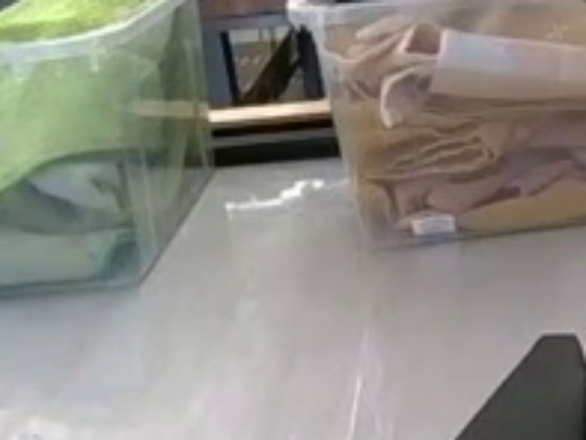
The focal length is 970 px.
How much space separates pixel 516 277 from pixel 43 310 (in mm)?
271

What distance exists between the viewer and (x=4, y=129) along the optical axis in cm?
56.4

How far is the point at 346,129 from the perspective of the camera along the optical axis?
56.7 centimetres

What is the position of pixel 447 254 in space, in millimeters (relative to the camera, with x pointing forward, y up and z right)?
(564, -20, 92)

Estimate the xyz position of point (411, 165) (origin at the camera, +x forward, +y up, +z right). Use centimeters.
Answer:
(56.4, 3.2, 7.1)

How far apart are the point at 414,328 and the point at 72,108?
226mm

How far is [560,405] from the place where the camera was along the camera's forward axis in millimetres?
82

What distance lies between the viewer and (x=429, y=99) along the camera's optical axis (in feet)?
1.771

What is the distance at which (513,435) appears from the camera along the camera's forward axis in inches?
3.02

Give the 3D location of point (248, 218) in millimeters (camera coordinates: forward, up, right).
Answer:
(671, 1, -26)

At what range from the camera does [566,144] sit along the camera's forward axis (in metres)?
0.537

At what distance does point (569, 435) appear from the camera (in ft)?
0.249

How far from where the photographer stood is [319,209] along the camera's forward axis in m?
0.667

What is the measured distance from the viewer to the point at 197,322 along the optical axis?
0.540 metres
